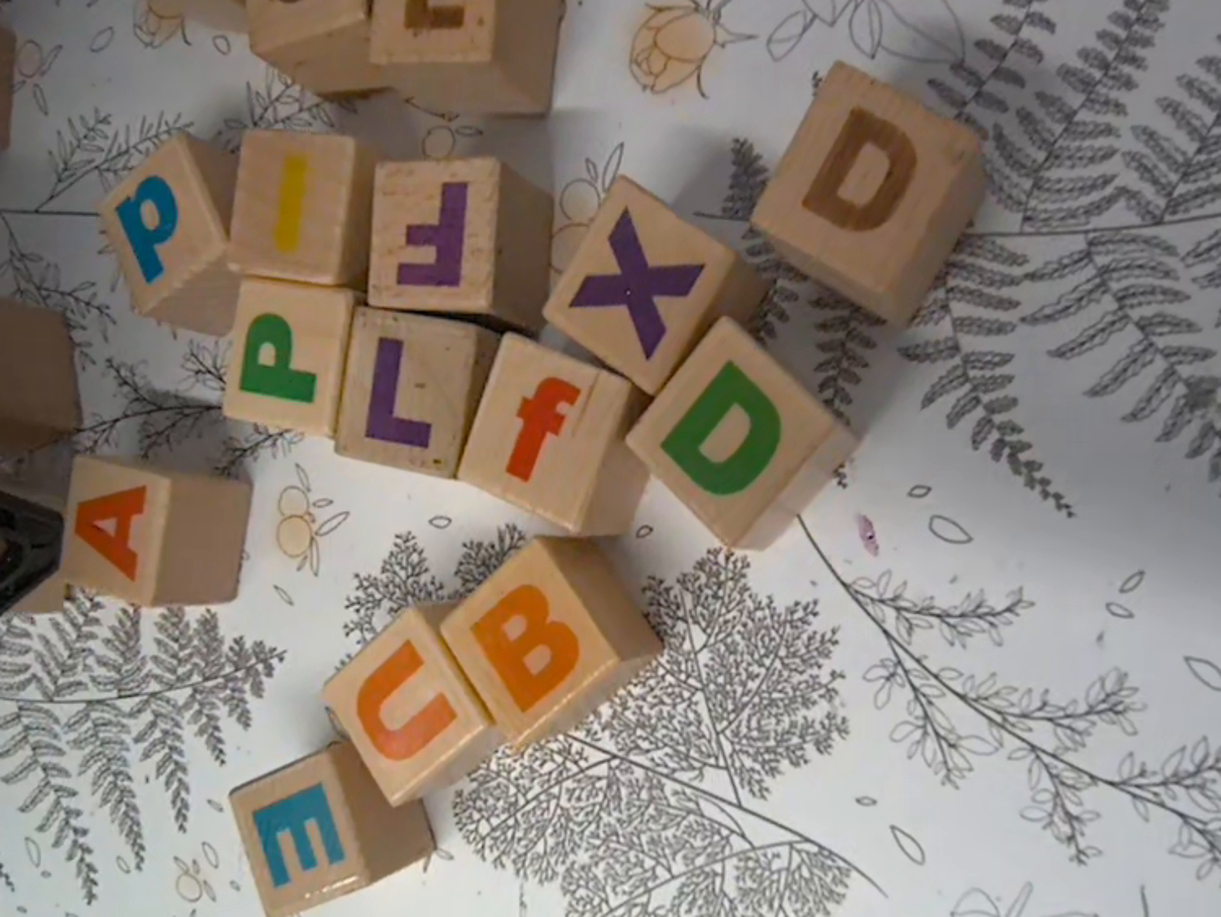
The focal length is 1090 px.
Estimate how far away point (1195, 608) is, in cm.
20.2
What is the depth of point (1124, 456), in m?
0.206
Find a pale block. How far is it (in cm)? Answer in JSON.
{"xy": [555, 636], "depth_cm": 21.6}
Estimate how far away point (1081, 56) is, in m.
0.207
